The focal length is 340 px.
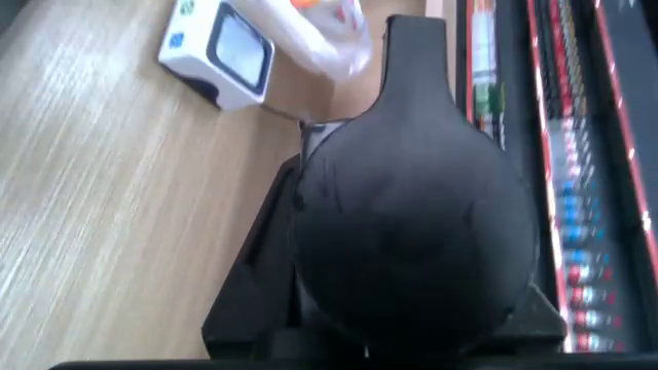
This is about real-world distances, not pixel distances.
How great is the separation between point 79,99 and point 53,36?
0.048 m

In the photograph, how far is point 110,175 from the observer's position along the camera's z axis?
11.68 inches

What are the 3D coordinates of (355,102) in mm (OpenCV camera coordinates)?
(54, -165, 685)

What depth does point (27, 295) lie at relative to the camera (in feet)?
0.791

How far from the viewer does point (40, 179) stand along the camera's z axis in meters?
0.249

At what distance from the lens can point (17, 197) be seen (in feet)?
0.775

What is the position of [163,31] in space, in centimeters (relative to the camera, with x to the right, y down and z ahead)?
(-17.1, -15.8, 34.6)

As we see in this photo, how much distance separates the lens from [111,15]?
0.297 metres

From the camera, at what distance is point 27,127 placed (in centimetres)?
24.1

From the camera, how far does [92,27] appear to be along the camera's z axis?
0.925 ft

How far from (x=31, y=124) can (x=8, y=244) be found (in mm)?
86

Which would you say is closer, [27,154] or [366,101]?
[27,154]

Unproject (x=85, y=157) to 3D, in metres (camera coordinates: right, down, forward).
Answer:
(-0.203, -0.021, 0.278)

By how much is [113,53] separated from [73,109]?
65 millimetres

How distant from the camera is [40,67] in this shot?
0.249 meters

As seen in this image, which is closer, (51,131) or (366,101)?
(51,131)

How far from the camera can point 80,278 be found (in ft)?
0.899

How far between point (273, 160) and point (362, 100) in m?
0.249

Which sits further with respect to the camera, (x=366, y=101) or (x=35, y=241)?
(x=366, y=101)

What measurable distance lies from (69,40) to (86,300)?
0.213 meters

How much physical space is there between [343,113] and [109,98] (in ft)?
1.505
